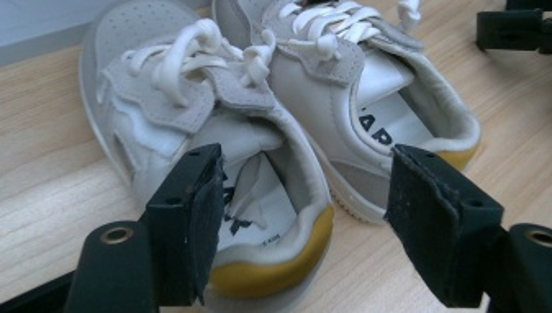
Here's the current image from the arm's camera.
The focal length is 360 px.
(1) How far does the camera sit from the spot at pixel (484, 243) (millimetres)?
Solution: ~70 millimetres
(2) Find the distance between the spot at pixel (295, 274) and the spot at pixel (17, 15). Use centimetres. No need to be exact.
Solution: ~19 centimetres
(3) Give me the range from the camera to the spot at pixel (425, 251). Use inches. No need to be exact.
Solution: ~3 inches
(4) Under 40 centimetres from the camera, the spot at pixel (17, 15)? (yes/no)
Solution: yes
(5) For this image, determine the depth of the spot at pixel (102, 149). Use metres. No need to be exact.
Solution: ~0.17 metres
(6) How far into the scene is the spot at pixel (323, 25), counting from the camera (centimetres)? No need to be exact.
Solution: ~15 centimetres
